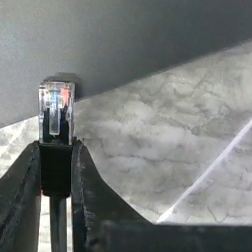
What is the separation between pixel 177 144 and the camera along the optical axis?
0.170 m

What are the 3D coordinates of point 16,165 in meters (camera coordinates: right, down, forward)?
(-0.033, 0.012, 0.116)

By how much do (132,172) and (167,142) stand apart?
2.0 cm

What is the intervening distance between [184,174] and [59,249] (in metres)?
0.062

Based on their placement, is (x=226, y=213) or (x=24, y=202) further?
(x=226, y=213)

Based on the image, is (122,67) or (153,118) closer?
(122,67)

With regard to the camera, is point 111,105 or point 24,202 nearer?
point 24,202

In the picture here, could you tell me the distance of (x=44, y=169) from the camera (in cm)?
14.0

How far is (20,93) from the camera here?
5.38 inches

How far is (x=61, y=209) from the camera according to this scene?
5.72 inches

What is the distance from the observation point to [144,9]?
127 mm

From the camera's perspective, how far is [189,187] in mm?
177

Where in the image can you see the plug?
(56, 107)

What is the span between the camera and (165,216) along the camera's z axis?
7.16 inches

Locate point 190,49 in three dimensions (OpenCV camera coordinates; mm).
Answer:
(21, -25, 131)

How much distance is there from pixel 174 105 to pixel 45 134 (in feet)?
0.183

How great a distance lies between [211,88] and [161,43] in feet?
0.132

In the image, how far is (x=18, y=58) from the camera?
0.132 meters
